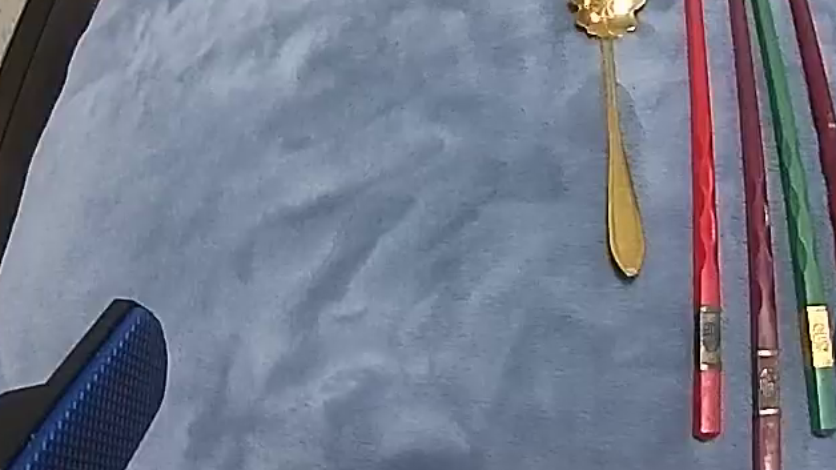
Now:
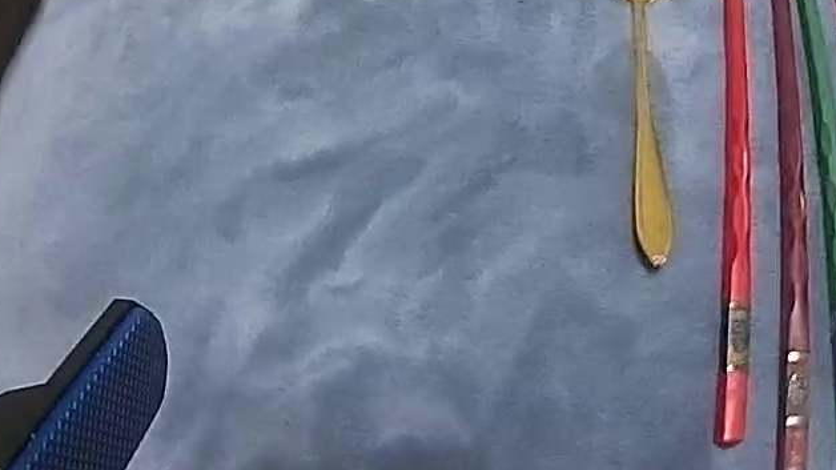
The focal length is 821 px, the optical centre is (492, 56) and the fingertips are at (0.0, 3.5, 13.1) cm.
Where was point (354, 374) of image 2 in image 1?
[361, 393]
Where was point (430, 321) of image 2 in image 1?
[427, 341]
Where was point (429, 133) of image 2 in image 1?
[417, 173]
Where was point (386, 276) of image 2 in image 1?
[386, 303]
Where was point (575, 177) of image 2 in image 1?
[552, 203]
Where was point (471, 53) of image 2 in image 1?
[453, 98]
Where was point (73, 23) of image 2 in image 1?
[94, 94]
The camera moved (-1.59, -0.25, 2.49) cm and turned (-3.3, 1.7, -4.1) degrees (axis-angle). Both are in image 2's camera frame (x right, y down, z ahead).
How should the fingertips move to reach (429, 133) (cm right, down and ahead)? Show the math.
Match in image 1: (417, 173)
Lens distortion: small
With the camera's turn undone = (417, 173) rotated by (3.3, -1.7, 4.1) degrees = (386, 119)
Shift in x = 386 - 429 = -43 px
Pixels from centre = 386 - 492 = -106 px
Depth = (focal length · move right - pixels from centre · move ahead) / shift = (821 · (-1.59) - (-106) · 2.49) / (-43) = (-1305.39 - (-263.94)) / (-43) = -1041.45 / (-43) = 24.2 cm
Right of the camera = (x - centre x) · depth / focal length = (429 - 492) · 24.2 / 821 = -1.9 cm
Down from the camera = (y - centre y) · depth / focal length = (133 - 56) · 24.2 / 821 = 2.3 cm
Offset = (right, down, depth) - fingertips = (-1.9, 2.3, 24.2) - (0.0, 3.5, 13.1) = (-1.9, -1.2, 11.1) cm
Would closing now pinch that exact spot? no
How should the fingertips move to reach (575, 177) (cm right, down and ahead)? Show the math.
Match in image 1: (552, 203)
Lens distortion: small
With the camera's turn undone = (552, 203) rotated by (3.3, -1.7, 4.1) degrees = (518, 157)
Shift in x = 518 - 575 = -57 px
Pixels from centre = 518 - 492 = 26 px
Depth = (focal length · move right - pixels from centre · move ahead) / shift = (821 · (-1.59) - 26 · 2.49) / (-57) = (-1305.39 - 64.74) / (-57) = -1370.13 / (-57) = 24.0 cm
Right of the camera = (x - centre x) · depth / focal length = (575 - 492) · 24.0 / 821 = 2.4 cm
Down from the camera = (y - centre y) · depth / focal length = (177 - 56) · 24.0 / 821 = 3.5 cm
Offset = (right, down, depth) - fingertips = (2.4, 3.5, 24.0) - (0.0, 3.5, 13.1) = (2.4, 0.0, 10.9) cm
Would closing now pinch that exact spot? no
